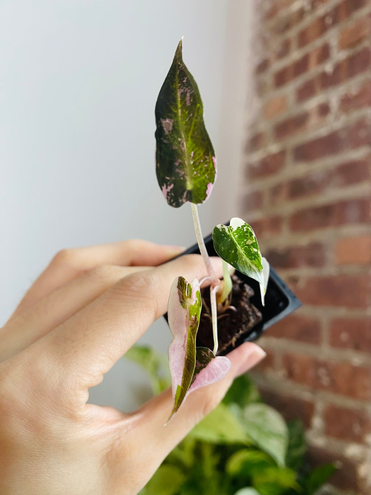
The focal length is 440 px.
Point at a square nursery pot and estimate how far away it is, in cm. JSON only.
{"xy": [272, 298], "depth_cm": 22.9}
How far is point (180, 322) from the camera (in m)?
0.151
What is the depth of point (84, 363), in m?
0.182
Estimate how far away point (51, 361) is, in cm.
18.3
